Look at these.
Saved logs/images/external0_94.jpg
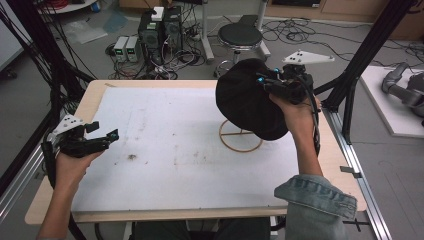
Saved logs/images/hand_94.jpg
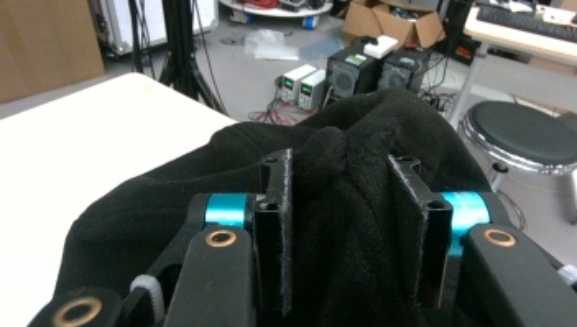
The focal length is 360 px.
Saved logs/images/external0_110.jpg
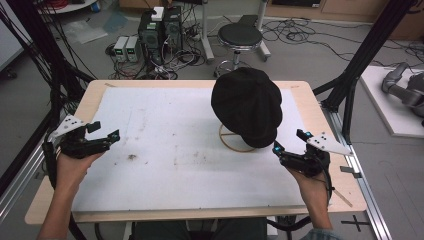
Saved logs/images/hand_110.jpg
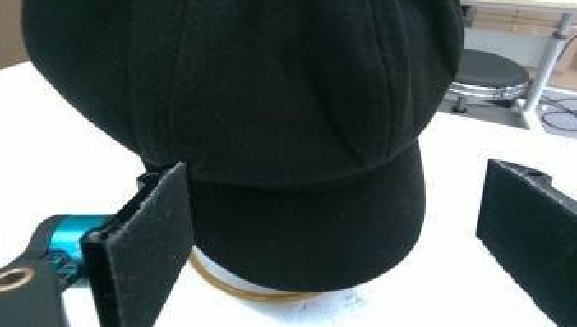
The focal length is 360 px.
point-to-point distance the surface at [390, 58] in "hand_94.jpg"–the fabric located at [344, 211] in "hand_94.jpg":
172 centimeters
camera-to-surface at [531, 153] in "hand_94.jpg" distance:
90 centimeters
